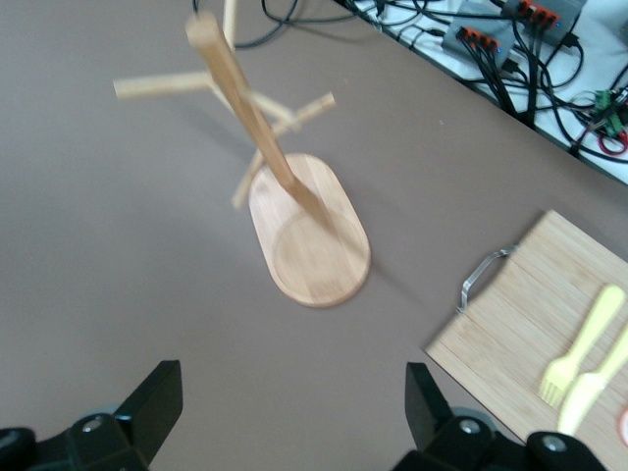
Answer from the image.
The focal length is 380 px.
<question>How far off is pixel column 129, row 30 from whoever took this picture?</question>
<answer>approx. 65.3cm</answer>
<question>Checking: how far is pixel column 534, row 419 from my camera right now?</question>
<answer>approx. 42.2cm</answer>
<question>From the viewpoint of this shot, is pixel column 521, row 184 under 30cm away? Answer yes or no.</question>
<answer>no</answer>
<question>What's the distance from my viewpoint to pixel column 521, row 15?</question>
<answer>approx. 52.4cm</answer>
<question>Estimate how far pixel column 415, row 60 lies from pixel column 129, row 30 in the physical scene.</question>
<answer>approx. 49.0cm</answer>
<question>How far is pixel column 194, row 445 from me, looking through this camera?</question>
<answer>approx. 48.0cm</answer>
